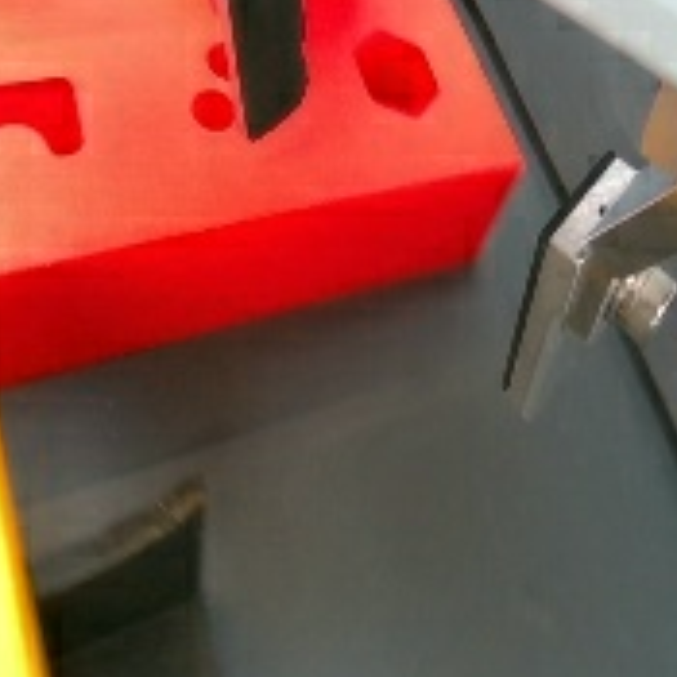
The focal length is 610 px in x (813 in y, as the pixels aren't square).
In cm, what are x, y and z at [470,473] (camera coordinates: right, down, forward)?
(5.3, 4.1, 23.9)

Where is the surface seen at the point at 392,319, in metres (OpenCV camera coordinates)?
(0.023, -0.006, 0.259)

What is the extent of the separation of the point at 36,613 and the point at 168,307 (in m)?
0.093

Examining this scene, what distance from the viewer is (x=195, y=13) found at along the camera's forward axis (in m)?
0.232

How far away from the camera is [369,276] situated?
0.256 meters

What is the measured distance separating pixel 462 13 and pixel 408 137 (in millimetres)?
158

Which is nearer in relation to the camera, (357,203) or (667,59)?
(667,59)

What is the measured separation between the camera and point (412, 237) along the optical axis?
9.76 inches

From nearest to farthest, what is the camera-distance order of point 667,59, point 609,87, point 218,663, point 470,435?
point 667,59 → point 218,663 → point 470,435 → point 609,87

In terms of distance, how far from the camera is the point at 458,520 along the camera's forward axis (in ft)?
0.756

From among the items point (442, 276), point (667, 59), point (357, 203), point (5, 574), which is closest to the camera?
point (667, 59)

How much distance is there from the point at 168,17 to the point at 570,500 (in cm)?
21.3

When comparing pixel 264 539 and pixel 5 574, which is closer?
pixel 5 574

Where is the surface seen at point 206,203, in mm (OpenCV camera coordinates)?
(-43, -33, 199)

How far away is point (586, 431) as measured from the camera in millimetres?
259

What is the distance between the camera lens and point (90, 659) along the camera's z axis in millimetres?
179

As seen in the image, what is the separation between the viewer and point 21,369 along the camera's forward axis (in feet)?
0.682

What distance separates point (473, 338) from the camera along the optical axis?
0.869 ft

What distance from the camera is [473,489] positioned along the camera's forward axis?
0.237m

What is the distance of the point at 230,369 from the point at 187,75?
82 millimetres

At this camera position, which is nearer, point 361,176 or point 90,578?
point 90,578

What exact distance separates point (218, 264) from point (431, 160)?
0.085 m

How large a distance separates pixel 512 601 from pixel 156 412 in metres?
0.141
